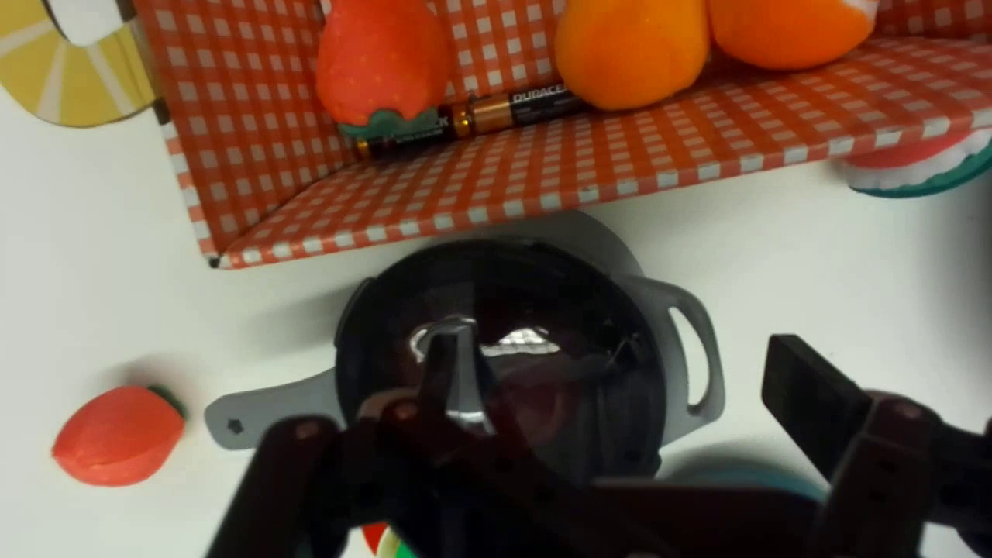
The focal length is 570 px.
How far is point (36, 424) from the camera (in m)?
0.340
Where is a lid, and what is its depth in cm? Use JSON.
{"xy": [559, 310], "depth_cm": 17.0}
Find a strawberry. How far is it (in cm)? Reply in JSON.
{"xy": [384, 62], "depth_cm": 19.4}
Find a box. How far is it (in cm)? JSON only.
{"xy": [504, 180], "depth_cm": 17.6}
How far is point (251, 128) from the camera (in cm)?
19.8
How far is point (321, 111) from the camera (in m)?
0.233
